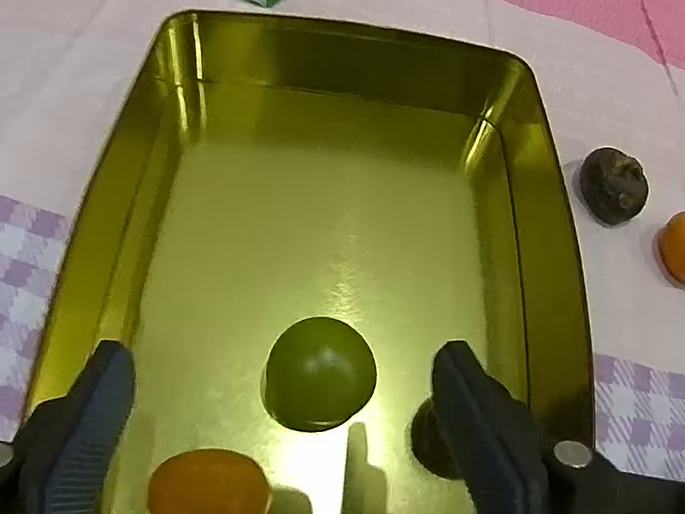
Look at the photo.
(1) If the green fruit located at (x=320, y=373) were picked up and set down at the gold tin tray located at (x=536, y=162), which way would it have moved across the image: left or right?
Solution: Right.
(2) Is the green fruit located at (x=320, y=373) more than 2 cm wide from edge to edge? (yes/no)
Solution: Yes.
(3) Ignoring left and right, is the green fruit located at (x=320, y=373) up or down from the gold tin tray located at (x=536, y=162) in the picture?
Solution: Down.
